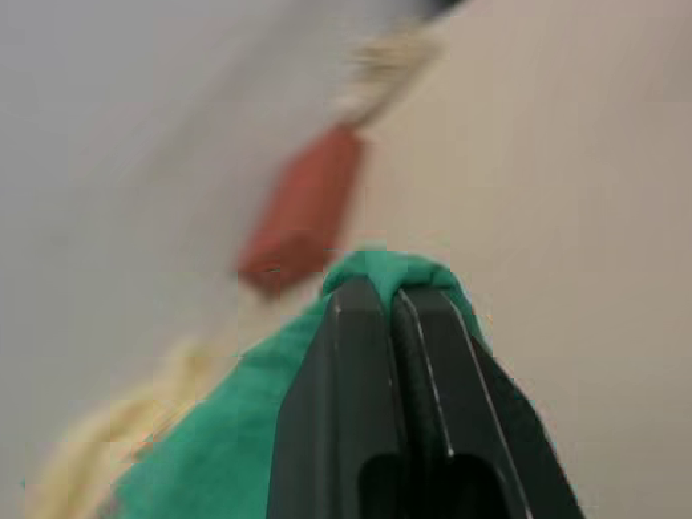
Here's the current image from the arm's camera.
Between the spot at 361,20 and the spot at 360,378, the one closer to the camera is the spot at 360,378.
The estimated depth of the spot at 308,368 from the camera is 7.0 centimeters.
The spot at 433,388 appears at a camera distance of 6.4 centimeters.
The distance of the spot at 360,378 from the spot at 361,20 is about 84.0 centimeters.
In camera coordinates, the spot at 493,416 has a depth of 6.3 centimeters.
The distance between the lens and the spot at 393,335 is 7.7 centimeters.
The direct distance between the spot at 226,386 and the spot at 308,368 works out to 5.3 centimeters.
